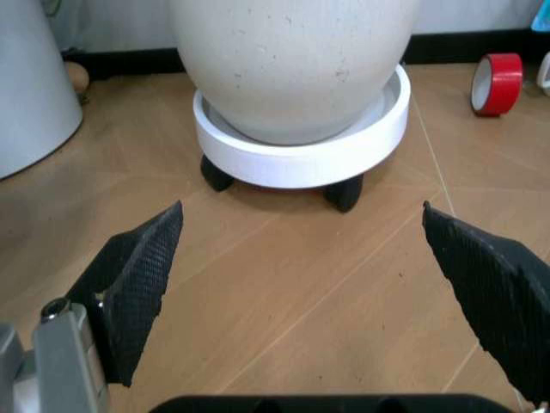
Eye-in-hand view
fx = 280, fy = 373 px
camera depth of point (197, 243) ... 45cm
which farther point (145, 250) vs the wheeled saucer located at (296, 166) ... The wheeled saucer located at (296, 166)
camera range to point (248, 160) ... 41cm
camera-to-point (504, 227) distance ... 41cm
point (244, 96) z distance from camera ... 37cm
